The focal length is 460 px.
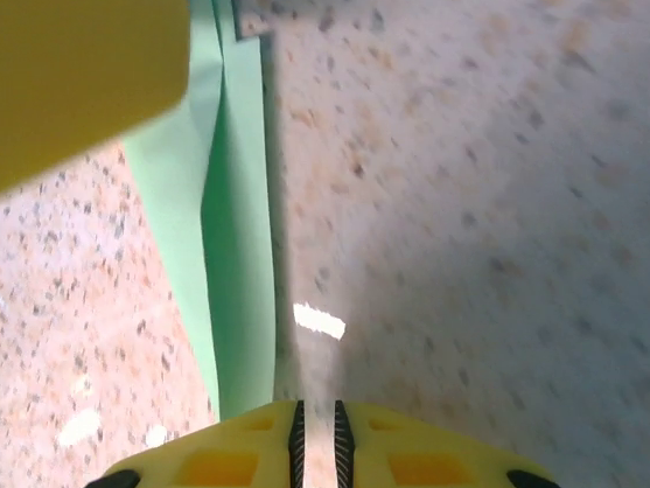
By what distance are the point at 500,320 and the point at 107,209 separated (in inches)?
3.94

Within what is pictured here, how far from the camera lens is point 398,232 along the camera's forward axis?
0.086 metres

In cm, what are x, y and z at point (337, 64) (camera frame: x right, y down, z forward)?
(0.2, -3.3, 8.5)

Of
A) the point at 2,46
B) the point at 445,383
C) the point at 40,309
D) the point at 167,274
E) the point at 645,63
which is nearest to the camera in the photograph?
the point at 2,46

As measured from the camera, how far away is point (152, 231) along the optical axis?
0.374ft

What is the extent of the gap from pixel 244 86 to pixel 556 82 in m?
0.058

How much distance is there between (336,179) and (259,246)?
0.024 m

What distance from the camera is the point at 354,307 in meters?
0.093

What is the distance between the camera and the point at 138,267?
0.119m

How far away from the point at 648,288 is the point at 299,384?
0.227 ft

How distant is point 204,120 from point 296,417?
6.5 centimetres

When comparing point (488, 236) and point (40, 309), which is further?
point (40, 309)

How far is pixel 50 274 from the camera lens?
0.138m

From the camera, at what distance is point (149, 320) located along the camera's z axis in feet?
0.399

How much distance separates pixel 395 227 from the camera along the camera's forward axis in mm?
86

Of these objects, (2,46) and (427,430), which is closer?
(2,46)

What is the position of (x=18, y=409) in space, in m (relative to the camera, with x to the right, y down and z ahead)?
(-0.114, 0.061, 0.164)

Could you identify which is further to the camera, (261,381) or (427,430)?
(261,381)

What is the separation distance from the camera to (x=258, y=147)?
9.5cm

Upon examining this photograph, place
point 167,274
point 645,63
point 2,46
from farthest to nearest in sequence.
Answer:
point 167,274 → point 645,63 → point 2,46

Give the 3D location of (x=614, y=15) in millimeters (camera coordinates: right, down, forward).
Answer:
(41, -32, 66)

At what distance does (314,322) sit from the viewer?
3.87 inches
